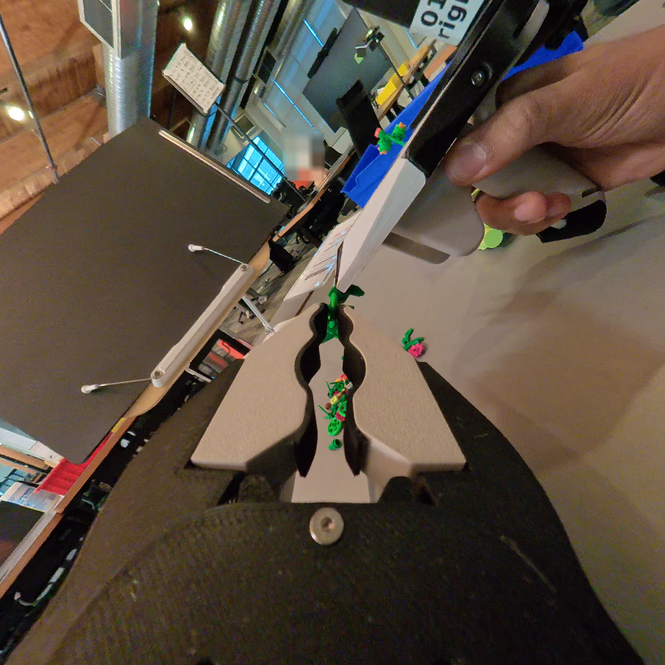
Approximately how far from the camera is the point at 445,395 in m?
0.082

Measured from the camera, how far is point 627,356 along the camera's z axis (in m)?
0.138

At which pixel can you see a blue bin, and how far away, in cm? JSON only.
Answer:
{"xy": [374, 168], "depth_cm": 41.0}

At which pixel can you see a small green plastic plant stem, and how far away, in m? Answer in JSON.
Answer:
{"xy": [331, 323], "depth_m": 0.126}

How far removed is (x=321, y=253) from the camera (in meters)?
0.767

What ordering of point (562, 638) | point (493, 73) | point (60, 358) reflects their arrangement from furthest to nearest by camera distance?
point (60, 358), point (493, 73), point (562, 638)

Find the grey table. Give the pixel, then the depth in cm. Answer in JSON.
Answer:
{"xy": [541, 361], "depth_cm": 16.7}

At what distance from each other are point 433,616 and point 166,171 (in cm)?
58.6

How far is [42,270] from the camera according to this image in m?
0.388

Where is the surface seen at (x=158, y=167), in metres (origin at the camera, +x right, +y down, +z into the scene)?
(-0.280, -0.267, 0.455)

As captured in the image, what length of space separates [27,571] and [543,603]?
6.425 feet

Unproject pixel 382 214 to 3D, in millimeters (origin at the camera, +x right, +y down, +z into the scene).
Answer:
(23, -55, 129)

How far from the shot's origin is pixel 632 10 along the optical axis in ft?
1.130

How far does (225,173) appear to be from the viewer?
473mm

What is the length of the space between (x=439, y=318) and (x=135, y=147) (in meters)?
0.542

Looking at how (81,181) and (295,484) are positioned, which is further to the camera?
(81,181)

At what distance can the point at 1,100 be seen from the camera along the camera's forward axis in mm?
2738

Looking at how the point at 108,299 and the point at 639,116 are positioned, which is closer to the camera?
the point at 639,116

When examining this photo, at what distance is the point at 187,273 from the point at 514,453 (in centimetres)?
45.5

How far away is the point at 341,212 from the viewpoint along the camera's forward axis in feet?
7.928
